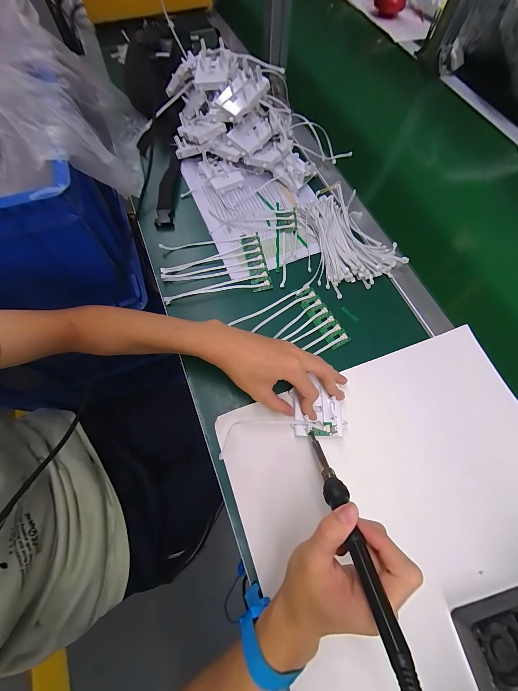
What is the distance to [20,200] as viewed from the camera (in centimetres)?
31.4

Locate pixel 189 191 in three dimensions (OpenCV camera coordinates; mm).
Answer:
(-124, -274, 471)

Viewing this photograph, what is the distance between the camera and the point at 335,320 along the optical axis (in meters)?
0.388

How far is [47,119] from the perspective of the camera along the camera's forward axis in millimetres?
348

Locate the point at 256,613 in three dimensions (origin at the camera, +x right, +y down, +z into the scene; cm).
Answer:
(-0.2, 25.1, 24.7)

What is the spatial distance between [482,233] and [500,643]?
3.548 ft

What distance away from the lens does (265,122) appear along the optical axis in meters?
0.461

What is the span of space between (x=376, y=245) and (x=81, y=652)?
127.2cm

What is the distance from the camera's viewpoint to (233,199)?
0.476 m

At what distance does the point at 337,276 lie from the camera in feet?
1.351

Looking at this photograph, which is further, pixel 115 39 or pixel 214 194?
pixel 115 39

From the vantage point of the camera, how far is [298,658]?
22.6 centimetres

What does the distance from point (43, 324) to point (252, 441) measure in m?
0.286

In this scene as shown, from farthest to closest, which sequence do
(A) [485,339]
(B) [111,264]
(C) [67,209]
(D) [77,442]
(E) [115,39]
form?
(A) [485,339] > (E) [115,39] > (B) [111,264] > (D) [77,442] > (C) [67,209]

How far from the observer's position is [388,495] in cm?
37.6

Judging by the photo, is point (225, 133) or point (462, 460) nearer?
point (462, 460)

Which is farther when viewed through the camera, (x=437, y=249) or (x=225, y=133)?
(x=437, y=249)

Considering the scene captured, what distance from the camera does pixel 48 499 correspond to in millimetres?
348

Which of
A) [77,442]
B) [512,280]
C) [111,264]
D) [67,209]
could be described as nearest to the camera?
[67,209]

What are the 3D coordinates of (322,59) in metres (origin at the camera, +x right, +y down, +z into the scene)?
(0.204, -0.911, 0.843)

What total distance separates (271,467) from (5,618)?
286mm

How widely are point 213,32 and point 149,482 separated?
101.3 centimetres

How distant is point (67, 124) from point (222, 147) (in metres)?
0.234
